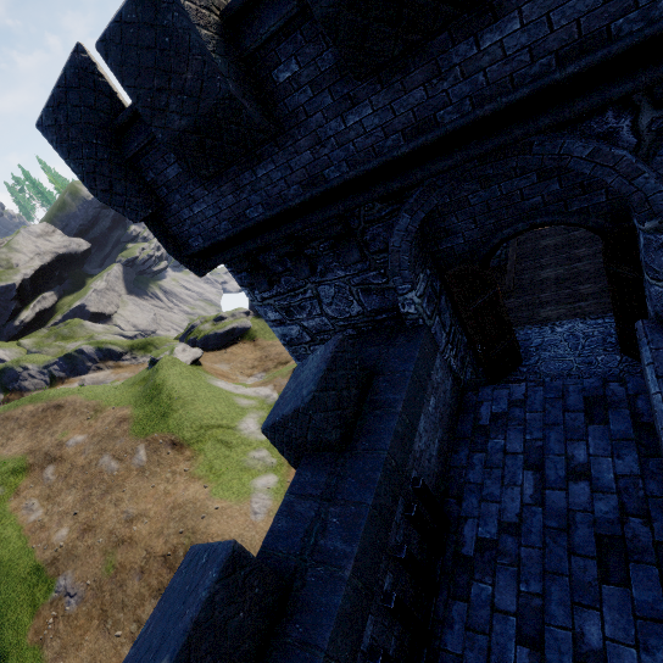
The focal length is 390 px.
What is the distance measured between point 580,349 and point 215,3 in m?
7.64

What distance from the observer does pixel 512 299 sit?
9335 mm

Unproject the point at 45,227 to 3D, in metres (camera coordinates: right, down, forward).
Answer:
(-50.65, -18.37, 67.63)

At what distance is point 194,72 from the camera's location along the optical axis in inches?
166

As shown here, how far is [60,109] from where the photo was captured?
552 cm

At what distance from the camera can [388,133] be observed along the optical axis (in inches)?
175

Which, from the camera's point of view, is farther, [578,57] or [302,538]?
[302,538]

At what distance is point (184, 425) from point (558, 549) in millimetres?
26660

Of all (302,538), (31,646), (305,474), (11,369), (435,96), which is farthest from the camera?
(11,369)

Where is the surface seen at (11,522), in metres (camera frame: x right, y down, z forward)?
(-21.24, 12.67, 25.01)

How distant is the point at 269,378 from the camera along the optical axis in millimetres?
37607

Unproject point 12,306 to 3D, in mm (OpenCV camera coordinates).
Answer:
(-47975, -3702, 57138)

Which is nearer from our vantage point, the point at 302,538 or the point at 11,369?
the point at 302,538

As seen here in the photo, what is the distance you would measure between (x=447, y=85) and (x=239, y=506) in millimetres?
22327

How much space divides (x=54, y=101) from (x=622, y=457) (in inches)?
358

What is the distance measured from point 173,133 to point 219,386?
103 ft

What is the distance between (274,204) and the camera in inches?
220

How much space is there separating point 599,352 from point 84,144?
9.08 m

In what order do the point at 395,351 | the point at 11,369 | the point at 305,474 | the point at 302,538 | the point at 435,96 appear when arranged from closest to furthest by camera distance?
the point at 435,96 → the point at 302,538 → the point at 305,474 → the point at 395,351 → the point at 11,369

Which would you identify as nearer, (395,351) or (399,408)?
(399,408)

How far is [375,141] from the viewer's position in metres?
4.55

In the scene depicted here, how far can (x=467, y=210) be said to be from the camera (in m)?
6.21

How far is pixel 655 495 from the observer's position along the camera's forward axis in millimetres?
4623
